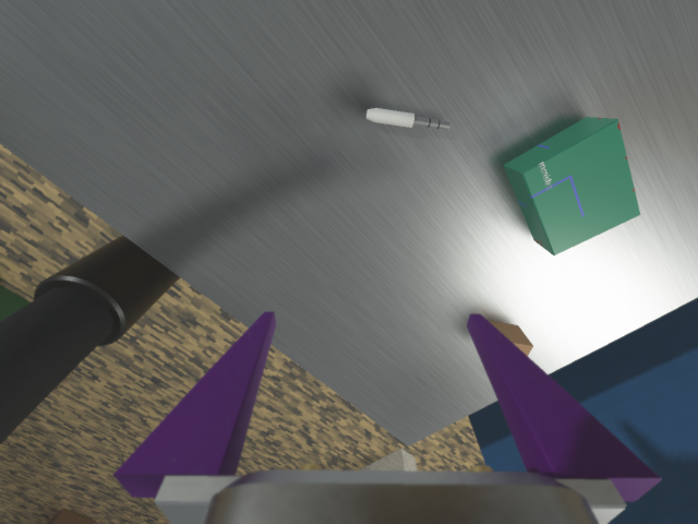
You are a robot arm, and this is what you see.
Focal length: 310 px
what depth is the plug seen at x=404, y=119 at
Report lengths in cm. The depth is 23.9 cm.
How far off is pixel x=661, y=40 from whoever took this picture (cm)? I'd say 22.3 cm.
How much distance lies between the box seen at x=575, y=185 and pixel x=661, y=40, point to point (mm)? roughly 114 mm
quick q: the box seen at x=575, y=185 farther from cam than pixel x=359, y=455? no
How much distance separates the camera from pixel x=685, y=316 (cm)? Somewhere near 57.2 cm.
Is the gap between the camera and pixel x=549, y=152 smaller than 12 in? yes
